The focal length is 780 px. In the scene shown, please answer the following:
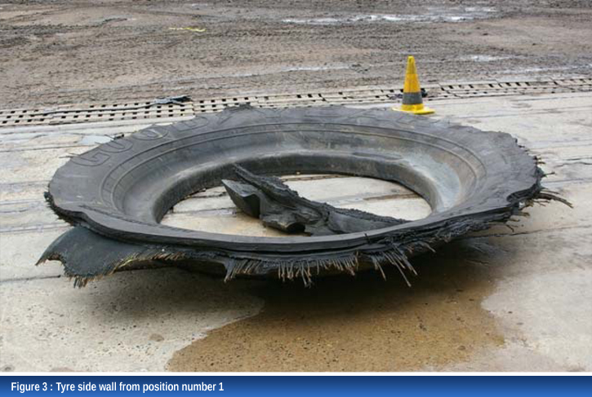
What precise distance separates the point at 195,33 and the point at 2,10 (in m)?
5.98

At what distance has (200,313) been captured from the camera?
10.1 feet

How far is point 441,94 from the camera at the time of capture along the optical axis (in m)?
7.21

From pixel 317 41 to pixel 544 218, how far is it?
7.21 metres

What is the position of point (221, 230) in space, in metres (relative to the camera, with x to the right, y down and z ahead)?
(-0.39, 0.17, 4.02)

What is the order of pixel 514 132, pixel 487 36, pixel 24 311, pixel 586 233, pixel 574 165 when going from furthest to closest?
pixel 487 36
pixel 514 132
pixel 574 165
pixel 586 233
pixel 24 311

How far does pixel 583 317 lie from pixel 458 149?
1594 mm

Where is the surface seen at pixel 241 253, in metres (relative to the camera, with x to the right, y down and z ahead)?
(-0.20, 0.21, 2.89)

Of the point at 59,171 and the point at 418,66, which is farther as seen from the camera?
the point at 418,66

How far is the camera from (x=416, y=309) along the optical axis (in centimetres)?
305

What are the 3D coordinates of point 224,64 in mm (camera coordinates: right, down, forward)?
(-848, -1598, 9258)

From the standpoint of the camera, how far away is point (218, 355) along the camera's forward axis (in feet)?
9.11

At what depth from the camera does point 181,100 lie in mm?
7332

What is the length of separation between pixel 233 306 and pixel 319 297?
0.35 m

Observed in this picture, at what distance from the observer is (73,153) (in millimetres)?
5547

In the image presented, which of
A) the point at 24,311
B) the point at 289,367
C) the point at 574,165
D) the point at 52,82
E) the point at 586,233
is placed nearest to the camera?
the point at 289,367

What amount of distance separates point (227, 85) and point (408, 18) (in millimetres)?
5911

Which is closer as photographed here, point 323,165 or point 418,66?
point 323,165

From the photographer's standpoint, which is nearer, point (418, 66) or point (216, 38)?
point (418, 66)

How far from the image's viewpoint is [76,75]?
892 cm

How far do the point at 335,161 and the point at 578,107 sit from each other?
105 inches

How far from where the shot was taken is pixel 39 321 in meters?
3.09

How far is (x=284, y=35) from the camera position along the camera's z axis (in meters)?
11.3
